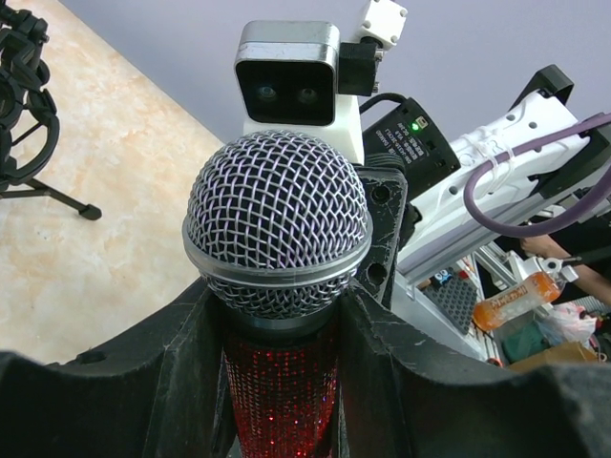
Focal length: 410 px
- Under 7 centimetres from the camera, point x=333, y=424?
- no
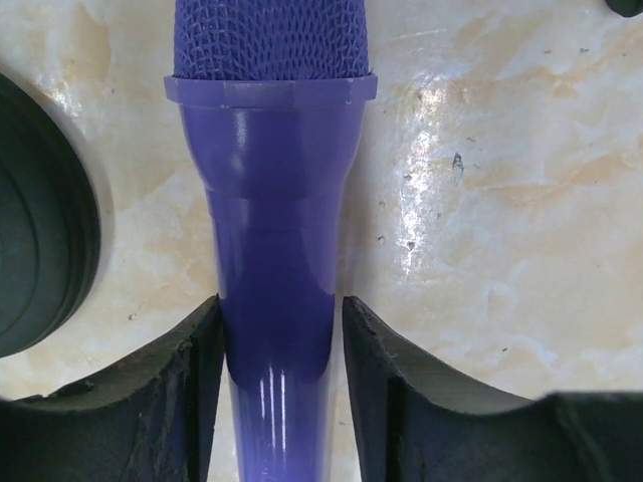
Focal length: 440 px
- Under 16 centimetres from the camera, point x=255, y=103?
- yes
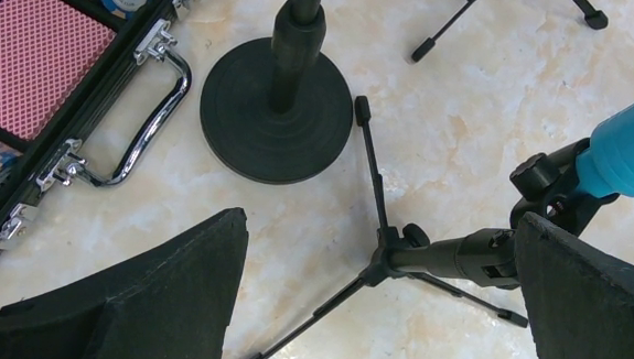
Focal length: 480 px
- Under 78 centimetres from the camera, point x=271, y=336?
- yes
